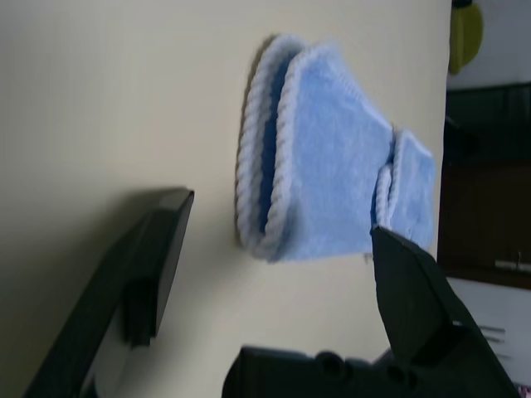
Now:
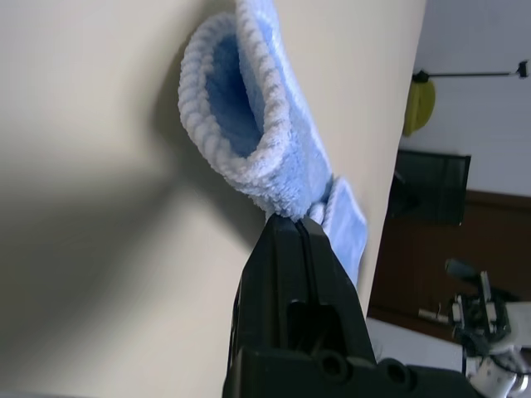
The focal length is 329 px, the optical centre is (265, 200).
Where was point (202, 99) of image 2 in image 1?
moved
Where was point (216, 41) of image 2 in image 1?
moved
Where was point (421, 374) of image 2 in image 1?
on the gripper
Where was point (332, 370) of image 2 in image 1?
on the gripper
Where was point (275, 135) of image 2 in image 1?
moved
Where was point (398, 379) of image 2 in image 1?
on the gripper
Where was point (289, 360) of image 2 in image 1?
on the gripper
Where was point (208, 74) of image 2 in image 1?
moved
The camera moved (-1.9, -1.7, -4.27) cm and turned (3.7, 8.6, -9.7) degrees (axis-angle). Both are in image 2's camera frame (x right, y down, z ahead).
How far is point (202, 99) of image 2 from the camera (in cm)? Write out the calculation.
In image 1: it moved, so can't triangulate
Depth ≈ 11.0 cm
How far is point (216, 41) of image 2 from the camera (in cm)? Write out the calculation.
In image 1: it moved, so can't triangulate
Depth ≈ 11.8 cm
